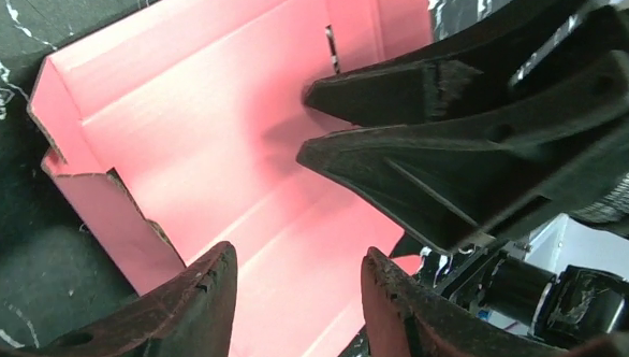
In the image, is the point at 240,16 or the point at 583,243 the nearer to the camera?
the point at 240,16

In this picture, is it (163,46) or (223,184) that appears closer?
(163,46)

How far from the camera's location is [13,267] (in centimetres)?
15.0

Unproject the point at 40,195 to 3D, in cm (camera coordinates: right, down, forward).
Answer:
(-9.1, 0.6, 15.0)

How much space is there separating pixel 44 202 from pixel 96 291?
0.140ft

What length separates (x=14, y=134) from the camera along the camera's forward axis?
140mm

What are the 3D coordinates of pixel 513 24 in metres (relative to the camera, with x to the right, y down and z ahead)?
(0.081, -0.063, 0.193)

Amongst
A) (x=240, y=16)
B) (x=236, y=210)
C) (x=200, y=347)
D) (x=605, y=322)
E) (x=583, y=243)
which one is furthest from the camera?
(x=583, y=243)

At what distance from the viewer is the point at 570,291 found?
43.1 cm

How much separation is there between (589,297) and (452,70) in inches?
12.78

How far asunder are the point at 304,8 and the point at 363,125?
6.1 cm

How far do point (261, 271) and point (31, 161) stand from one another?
12.2 centimetres

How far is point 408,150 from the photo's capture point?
0.184 meters

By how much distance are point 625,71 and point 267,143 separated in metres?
0.139

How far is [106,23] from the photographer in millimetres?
152

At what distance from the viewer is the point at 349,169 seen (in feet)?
0.645

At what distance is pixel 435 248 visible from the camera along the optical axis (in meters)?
0.206

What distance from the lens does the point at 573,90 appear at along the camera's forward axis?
15.3 cm

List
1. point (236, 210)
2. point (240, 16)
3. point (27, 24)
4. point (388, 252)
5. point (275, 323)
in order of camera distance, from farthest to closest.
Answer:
point (388, 252) > point (275, 323) > point (236, 210) > point (240, 16) > point (27, 24)

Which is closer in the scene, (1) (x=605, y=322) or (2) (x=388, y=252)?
(2) (x=388, y=252)

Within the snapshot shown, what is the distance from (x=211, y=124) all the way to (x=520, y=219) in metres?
0.132

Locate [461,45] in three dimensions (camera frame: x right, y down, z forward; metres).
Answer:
(0.063, -0.057, 0.202)

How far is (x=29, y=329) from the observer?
0.159 meters
